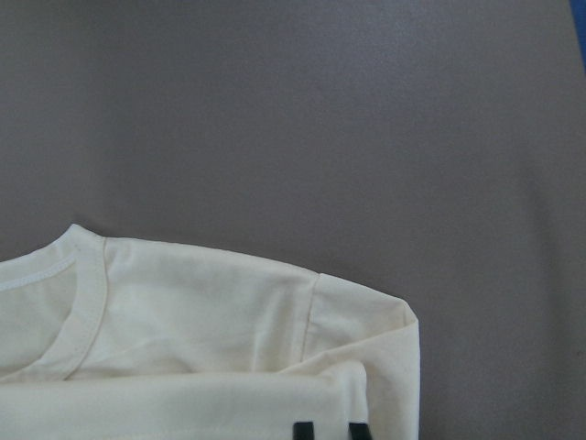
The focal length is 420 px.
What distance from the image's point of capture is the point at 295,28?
8.58 inches

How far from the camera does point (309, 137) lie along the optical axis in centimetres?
21.7

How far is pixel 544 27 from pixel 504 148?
0.200ft

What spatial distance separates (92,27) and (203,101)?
0.076 metres

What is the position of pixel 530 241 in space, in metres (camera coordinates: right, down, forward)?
(0.114, 0.011, 0.204)

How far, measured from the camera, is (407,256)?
0.693ft

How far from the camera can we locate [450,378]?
0.685ft

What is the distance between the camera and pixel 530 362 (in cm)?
20.4

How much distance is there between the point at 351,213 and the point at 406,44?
8.8 cm

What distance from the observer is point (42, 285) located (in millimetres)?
234

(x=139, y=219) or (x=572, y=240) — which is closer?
(x=572, y=240)

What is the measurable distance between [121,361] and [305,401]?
0.103m

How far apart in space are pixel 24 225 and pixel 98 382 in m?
0.098

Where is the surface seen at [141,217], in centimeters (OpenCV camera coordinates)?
(-8.2, -0.1, 22.8)

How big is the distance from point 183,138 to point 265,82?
53 mm

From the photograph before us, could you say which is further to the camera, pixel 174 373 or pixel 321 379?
pixel 174 373

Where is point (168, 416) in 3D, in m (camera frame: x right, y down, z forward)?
(-0.060, 0.094, 0.201)

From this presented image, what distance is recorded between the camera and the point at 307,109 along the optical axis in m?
0.217

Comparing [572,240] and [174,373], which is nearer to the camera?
[572,240]

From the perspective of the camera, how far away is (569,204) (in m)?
0.202

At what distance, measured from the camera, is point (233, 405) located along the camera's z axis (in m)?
0.199
